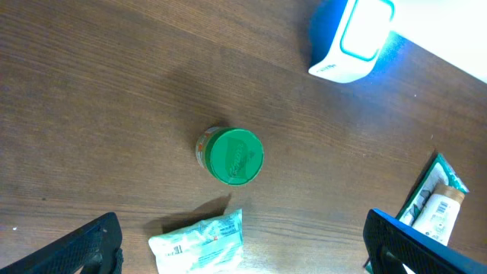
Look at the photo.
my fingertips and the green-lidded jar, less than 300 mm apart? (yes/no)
Yes
